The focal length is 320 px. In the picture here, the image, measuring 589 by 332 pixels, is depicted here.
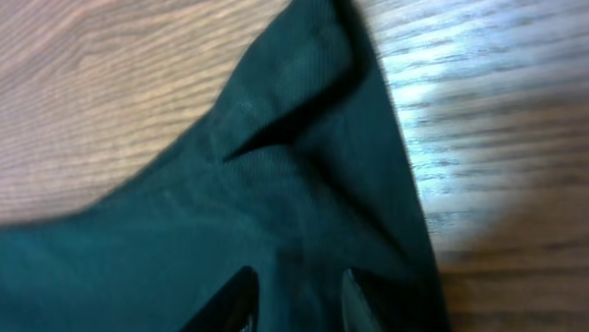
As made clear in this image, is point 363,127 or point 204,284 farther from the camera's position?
point 204,284

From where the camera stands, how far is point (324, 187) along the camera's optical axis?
10.1 cm

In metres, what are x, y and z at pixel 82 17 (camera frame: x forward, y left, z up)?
(0.155, 0.103, 0.072)

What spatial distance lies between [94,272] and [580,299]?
0.20m

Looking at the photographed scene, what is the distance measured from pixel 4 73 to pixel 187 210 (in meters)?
0.17

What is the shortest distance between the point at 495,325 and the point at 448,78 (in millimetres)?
66

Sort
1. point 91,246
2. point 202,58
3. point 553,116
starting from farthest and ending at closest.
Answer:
point 91,246 → point 202,58 → point 553,116

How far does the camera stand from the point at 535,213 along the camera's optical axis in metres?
0.08

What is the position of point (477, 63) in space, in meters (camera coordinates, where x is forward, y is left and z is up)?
(0.079, -0.046, 0.026)

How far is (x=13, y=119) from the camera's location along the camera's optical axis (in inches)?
7.83

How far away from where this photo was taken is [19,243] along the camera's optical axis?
0.21m

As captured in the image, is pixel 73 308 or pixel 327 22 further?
pixel 73 308

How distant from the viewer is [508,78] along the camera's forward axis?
0.08 m

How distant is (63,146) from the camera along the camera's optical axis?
17.5 centimetres

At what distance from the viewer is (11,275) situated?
0.22m

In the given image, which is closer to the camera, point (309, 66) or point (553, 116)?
point (553, 116)

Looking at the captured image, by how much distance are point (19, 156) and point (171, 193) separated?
14.0cm

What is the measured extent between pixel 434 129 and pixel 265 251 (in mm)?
69

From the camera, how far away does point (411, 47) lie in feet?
0.28

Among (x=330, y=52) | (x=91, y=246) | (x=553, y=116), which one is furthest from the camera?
(x=91, y=246)

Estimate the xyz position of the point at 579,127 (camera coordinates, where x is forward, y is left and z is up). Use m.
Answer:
(0.070, -0.065, 0.009)

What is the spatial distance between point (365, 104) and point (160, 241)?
105mm

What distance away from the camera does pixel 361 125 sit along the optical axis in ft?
0.31
